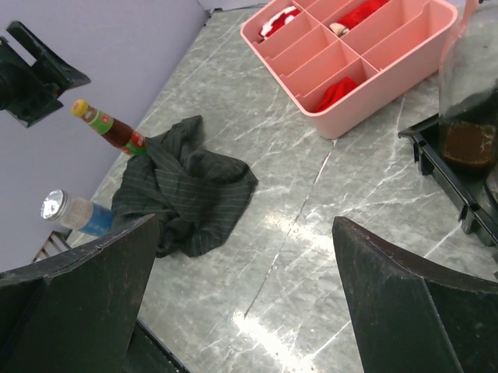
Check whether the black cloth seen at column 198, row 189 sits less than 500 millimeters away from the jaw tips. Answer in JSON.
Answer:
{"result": true}
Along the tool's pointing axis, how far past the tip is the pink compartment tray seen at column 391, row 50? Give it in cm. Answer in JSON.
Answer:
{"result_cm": 37.6}
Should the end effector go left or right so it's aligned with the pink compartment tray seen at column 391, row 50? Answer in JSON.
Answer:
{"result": "right"}
